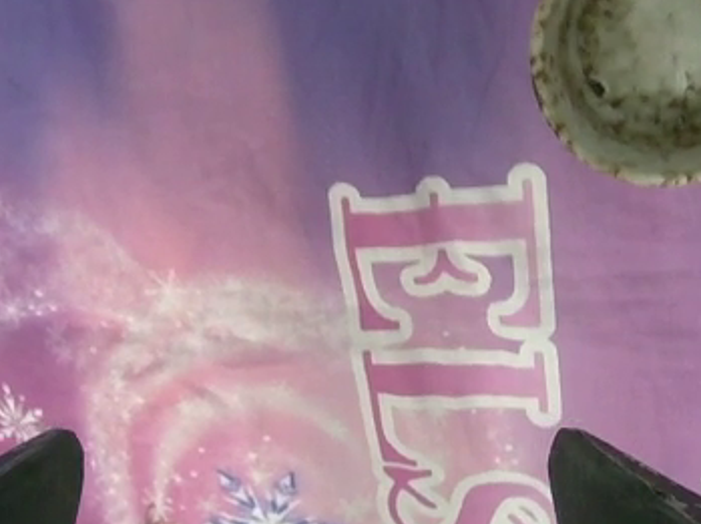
From the tips of the fingers, how far forward along the approach axis is the round whitish speckled dish near (683, 35)? Measure in m. Just the number.

0.129

Measure the sideways offset of the round whitish speckled dish near (683, 35) from the jaws. Measure in m.

right by 0.105

